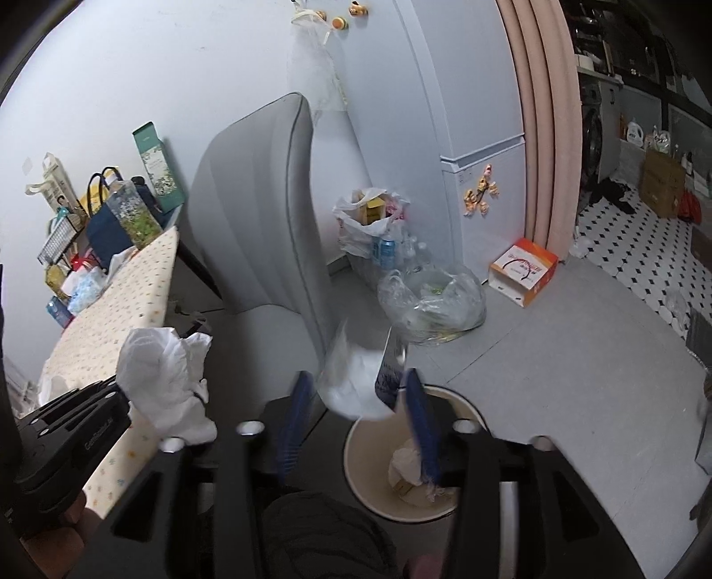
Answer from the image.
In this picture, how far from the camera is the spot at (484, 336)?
93.0 cm from the camera.
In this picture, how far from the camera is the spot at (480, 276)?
103.9 cm from the camera.
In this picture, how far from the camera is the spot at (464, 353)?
91.0 cm from the camera.
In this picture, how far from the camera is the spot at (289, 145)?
31.3 cm from the camera.
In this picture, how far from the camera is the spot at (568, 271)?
97.4 cm from the camera.
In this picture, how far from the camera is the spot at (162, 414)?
14.2 cm from the camera.
